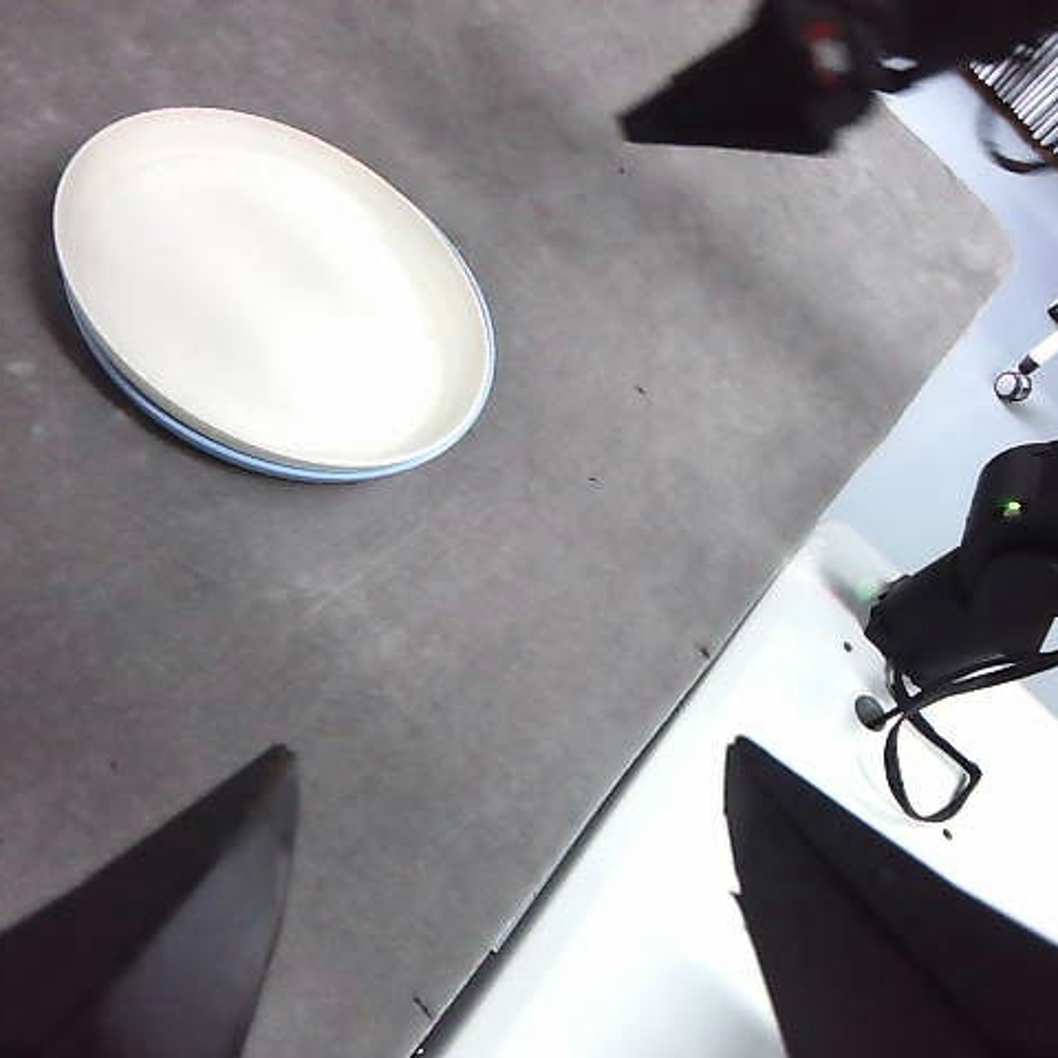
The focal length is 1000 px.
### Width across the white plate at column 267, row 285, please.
About 20.8 cm

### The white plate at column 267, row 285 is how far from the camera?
About 49.0 cm

